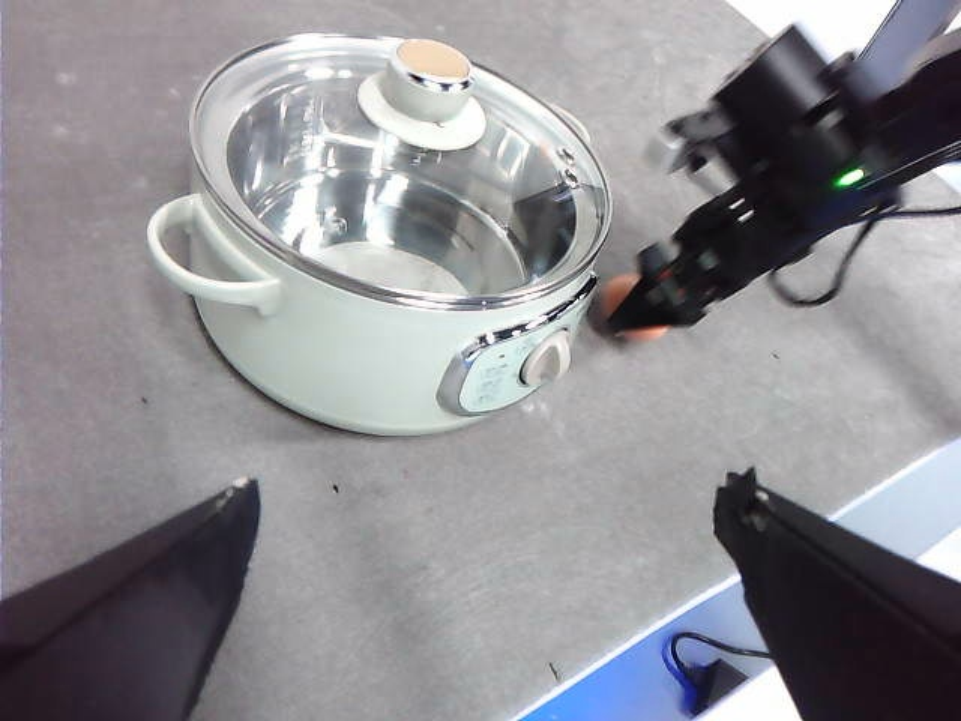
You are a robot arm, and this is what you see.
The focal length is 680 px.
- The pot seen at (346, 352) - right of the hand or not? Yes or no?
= no
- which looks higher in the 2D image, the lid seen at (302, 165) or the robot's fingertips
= the lid seen at (302, 165)
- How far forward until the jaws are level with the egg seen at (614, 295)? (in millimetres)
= 400
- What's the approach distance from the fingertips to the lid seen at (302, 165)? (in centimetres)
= 35.1
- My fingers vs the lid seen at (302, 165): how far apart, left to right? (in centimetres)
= left by 12.4
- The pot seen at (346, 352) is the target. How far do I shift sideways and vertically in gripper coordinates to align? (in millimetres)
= left by 75, down by 46
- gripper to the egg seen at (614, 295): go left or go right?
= right
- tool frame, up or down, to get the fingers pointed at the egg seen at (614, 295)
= down
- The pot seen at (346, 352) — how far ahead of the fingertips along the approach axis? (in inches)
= 8.4
